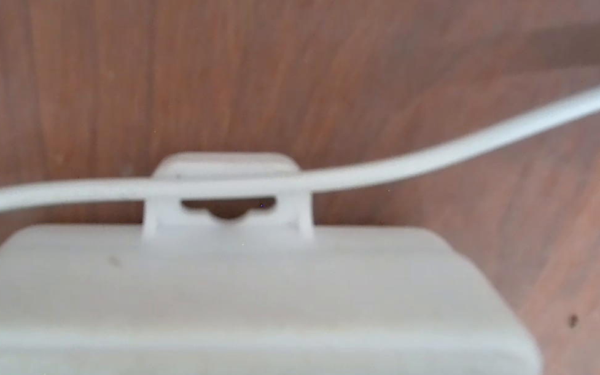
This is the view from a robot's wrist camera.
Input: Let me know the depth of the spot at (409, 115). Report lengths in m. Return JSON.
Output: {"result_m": 0.070}
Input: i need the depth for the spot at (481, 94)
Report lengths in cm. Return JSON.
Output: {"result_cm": 7.0}
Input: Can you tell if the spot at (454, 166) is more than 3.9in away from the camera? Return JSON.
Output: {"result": false}
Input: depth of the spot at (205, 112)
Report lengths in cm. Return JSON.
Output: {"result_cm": 6.3}
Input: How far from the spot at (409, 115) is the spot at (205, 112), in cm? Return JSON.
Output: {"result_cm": 3.3}
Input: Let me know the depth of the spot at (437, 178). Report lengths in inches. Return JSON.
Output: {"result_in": 3.0}
